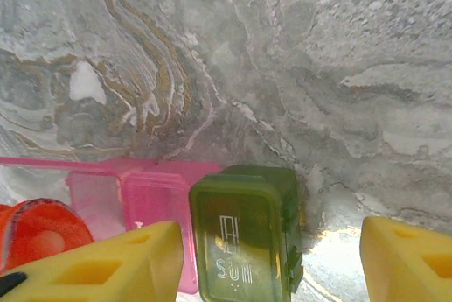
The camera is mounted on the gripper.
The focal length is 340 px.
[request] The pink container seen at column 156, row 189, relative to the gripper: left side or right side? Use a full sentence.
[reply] To center on the pink container seen at column 156, row 189, the arm must translate left.
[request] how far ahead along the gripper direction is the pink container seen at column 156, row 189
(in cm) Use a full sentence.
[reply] Along where the gripper points, the separation between its tips and the pink container seen at column 156, row 189 is 2.3 cm.
